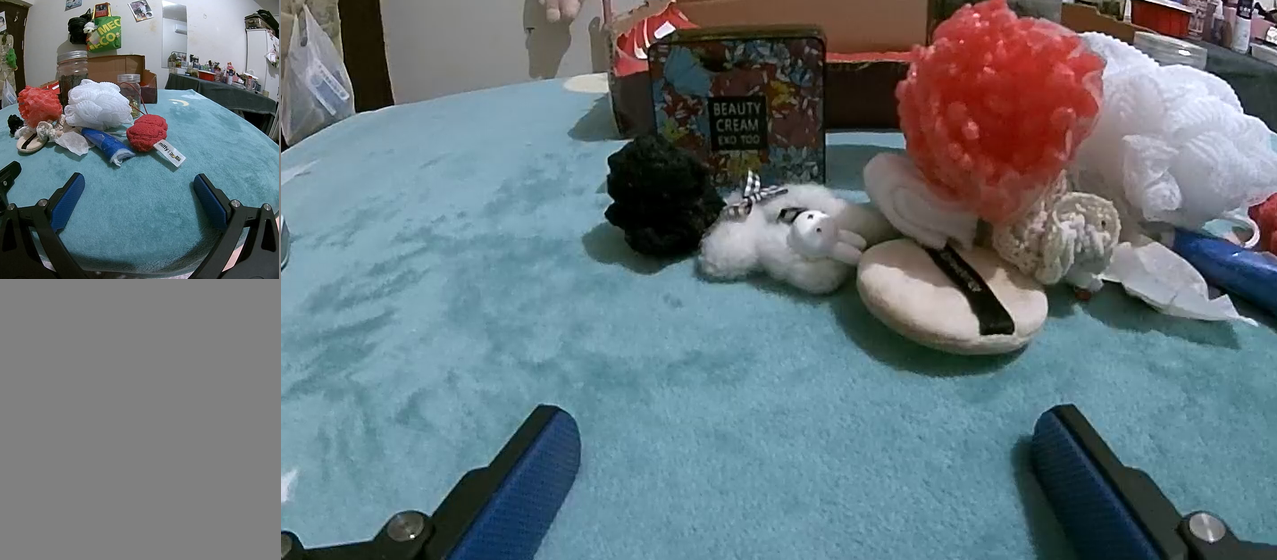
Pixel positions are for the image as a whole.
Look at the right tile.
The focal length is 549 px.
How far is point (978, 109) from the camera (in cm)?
12.4
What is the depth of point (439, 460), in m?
0.097
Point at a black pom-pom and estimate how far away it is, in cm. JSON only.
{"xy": [660, 206], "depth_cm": 16.7}
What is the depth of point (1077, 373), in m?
0.127
